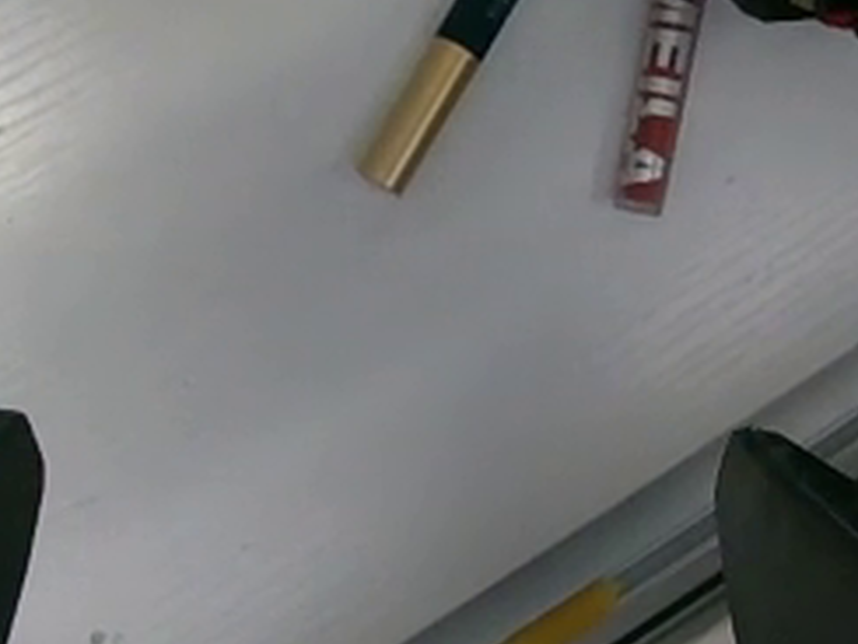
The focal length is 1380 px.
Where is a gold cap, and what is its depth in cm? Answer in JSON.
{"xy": [436, 89], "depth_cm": 33.6}
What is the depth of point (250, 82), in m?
0.335
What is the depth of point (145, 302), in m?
0.334
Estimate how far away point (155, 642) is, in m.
0.343
